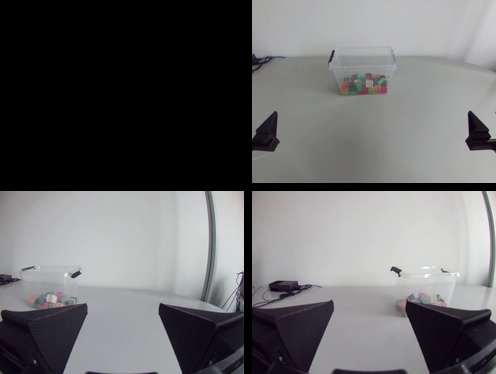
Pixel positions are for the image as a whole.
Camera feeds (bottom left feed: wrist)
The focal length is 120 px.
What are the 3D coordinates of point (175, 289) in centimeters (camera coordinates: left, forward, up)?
(-41.6, 83.2, -5.7)

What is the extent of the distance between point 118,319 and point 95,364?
228 mm

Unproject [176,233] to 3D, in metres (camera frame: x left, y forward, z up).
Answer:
(-0.399, 0.722, 0.355)

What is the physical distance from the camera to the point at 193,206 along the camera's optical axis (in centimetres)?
65.1

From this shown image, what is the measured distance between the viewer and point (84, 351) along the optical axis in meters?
0.260

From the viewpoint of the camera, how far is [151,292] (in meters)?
0.756

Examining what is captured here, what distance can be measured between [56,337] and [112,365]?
0.755 feet

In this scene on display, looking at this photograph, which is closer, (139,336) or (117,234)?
(139,336)

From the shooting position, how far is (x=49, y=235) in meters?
0.722

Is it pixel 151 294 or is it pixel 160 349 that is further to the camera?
pixel 151 294

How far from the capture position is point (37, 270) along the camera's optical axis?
1.660 feet

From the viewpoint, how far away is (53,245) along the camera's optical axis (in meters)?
0.744

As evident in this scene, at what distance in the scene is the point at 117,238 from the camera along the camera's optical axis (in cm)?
73.9

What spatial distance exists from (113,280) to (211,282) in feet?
2.164

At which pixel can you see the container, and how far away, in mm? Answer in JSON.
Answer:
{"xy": [47, 277], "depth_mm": 359}

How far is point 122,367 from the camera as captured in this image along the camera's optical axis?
221 mm

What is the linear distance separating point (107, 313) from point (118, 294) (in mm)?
232

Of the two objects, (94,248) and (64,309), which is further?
(94,248)
